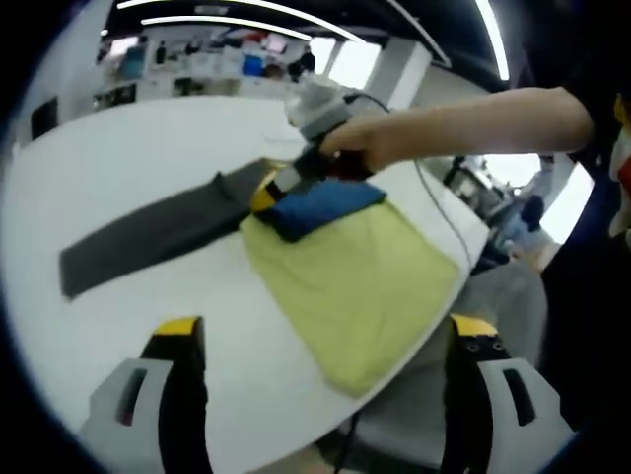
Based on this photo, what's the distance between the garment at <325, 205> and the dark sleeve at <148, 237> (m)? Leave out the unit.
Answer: 0.295
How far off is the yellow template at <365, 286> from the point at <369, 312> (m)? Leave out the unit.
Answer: 0.039
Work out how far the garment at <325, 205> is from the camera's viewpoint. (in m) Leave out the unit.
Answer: 0.376
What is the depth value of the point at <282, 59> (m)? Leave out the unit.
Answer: 3.895
